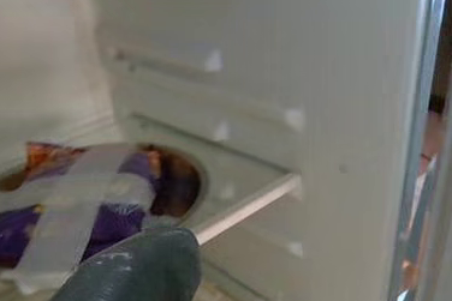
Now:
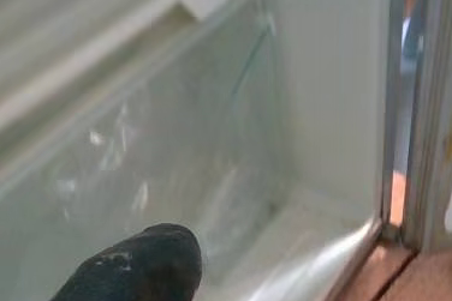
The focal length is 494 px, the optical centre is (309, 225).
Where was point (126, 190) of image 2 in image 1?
out of view
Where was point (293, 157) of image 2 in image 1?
out of view
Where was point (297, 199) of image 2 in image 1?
out of view
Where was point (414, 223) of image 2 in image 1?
out of view
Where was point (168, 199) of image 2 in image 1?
out of view
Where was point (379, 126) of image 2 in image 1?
out of view
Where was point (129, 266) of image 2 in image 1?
on the gripper
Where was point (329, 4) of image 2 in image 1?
out of view
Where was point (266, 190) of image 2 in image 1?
out of view
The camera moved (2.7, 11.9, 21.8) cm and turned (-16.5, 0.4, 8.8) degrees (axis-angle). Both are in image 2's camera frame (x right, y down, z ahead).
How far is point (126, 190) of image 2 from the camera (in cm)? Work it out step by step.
In image 1: out of view, so can't triangulate
Estimated depth ≈ 31.0 cm
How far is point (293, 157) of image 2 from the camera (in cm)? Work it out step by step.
In image 1: out of view, so can't triangulate
Estimated depth ≈ 45.2 cm
